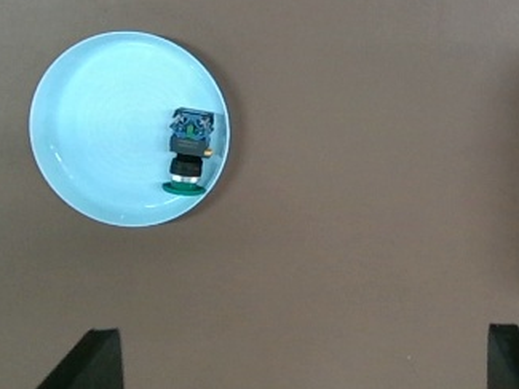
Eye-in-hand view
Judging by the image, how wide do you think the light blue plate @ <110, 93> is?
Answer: 18.3 centimetres
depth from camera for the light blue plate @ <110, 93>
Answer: 58.1 centimetres
